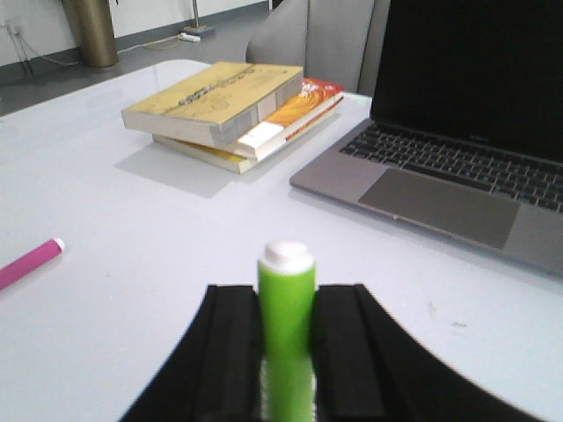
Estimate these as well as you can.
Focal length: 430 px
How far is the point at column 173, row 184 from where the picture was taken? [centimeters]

49.4 cm.

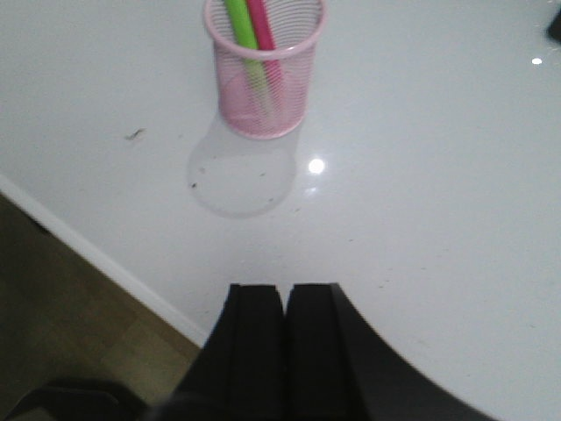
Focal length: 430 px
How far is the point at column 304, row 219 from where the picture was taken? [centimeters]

34.5 cm.

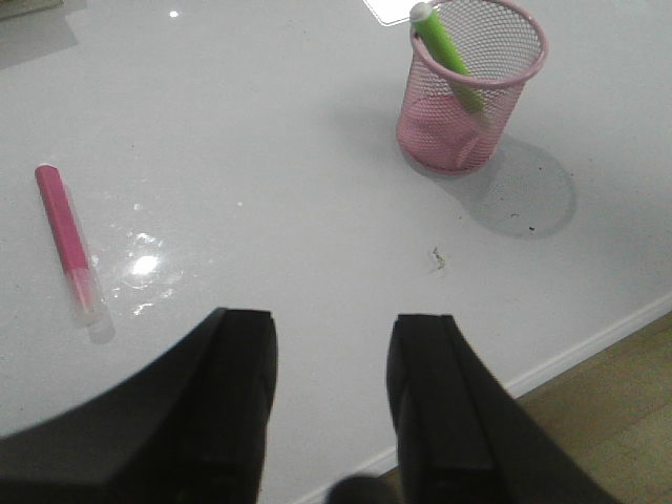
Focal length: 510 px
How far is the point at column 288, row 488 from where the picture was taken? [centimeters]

28.9 cm.

